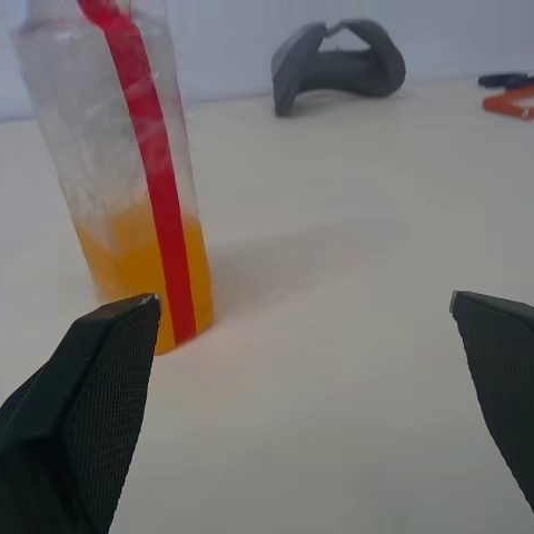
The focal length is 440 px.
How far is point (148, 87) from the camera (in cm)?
16.1
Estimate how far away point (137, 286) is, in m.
0.197
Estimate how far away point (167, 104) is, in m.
0.169
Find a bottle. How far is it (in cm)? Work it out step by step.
Position in the image: (121, 168)
Endpoints: (60, 186), (188, 151)
Apparent size = √((188 - 60)² + (186 - 151)²) = 133 px
True size ≈ 5.5 cm
Distance from the camera = focal length × true size / apparent size = 440 × 5.5 / 133 = 18.2 cm
